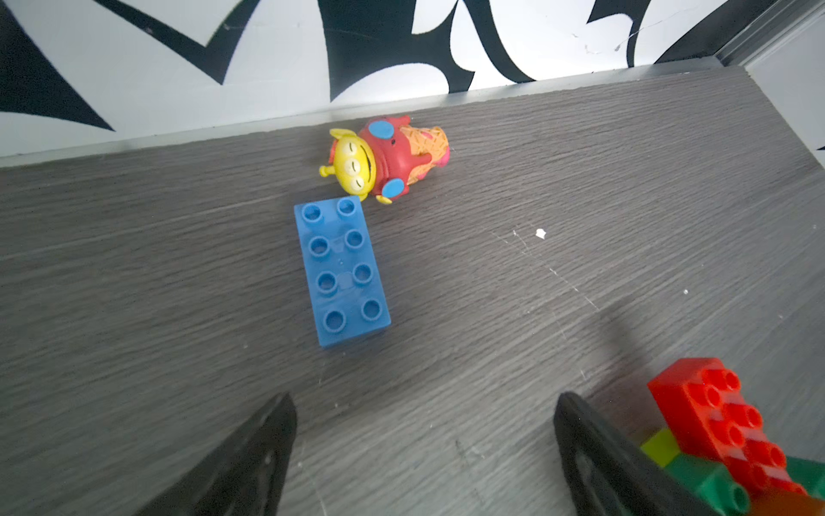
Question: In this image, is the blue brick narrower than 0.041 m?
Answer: Yep

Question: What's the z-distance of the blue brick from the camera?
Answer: ~0.121 m

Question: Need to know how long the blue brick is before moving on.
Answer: ~0.060 m

